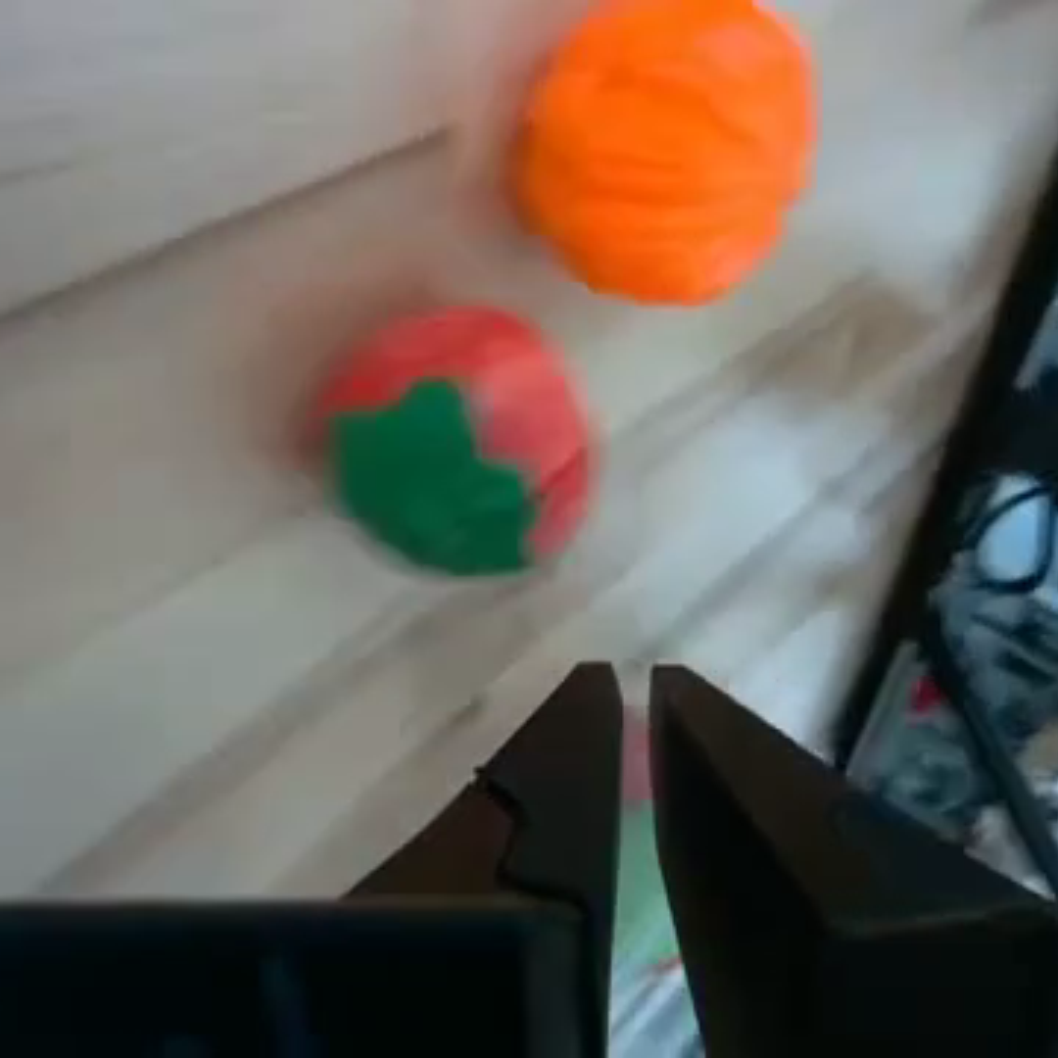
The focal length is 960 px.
Would a 2.3 cm slot accommodate the red-and-green toy fruit located at (x=445, y=412) widthwise?
A) Yes
B) No
-> B
How far off is the red-and-green toy fruit located at (x=445, y=412) from the orange toy fruit located at (x=668, y=119)?
A) 5.4 cm
B) 3.3 cm
-> A
What's the distance to the red-and-green toy fruit located at (x=445, y=412) from the camera position?
A) 3.7 cm
B) 13.3 cm
C) 7.0 cm
D) 2.0 cm
-> B
